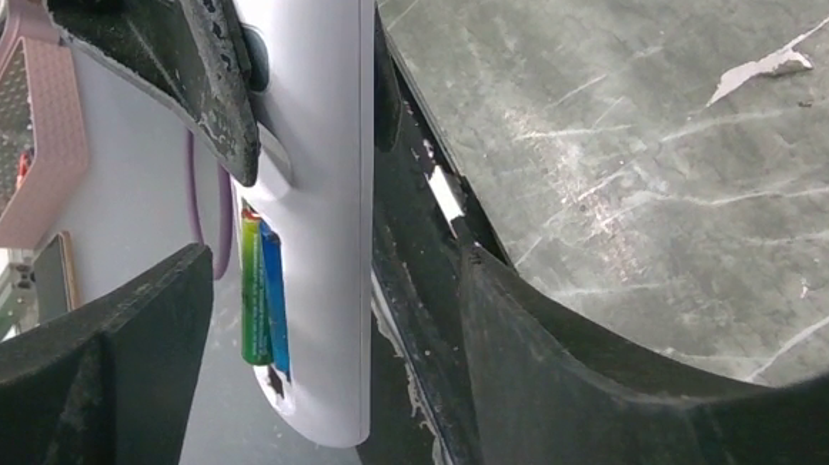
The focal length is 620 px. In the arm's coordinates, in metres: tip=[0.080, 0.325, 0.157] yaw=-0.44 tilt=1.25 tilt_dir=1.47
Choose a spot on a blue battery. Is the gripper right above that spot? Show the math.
Blue battery: at (271, 244)
Spot straight below the gripper: (332, 254)
Offset right in the picture ≈ 0.001 m
Offset up in the picture ≈ 0.000 m
Picture right, in the arm's axes = (cos(yaw), sin(yaw)) = (cos(-0.44), sin(-0.44)) = (0.905, -0.426)
Picture up, in the arm's axes = (-sin(yaw), cos(yaw)) = (0.426, 0.905)
Move = offset right × picture right + offset up × picture up = 0.001 × (0.905, -0.426) + 0.000 × (0.426, 0.905) = (0.001, 0.000) m
Target = tip + move = (0.080, 0.325) + (0.001, 0.000) = (0.081, 0.325) m
Length of the move = √(0.001² + 0.000²) = 0.001 m
Lined up (within 0.02 m)? 0.001 < 0.02, so yes
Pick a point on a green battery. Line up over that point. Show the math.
Green battery: at (254, 308)
Spot straight below the gripper: (332, 254)
Offset right in the picture ≈ -0.017 m
Offset up in the picture ≈ -0.013 m
Picture right, in the arm's axes = (cos(yaw), sin(yaw)) = (cos(-0.44), sin(-0.44)) = (0.905, -0.426)
Picture up, in the arm's axes = (-sin(yaw), cos(yaw)) = (0.426, 0.905)
Move = offset right × picture right + offset up × picture up = -0.017 × (0.905, -0.426) + (-0.013) × (0.426, 0.905) = (-0.021, -0.005) m
Target = tip + move = (0.080, 0.325) + (-0.021, -0.005) = (0.059, 0.320) m
Length of the move = √((-0.021)² + (-0.005)²) = 0.022 m
Already lined up (within 0.02 m)? 0.022 ≥ 0.02, so no
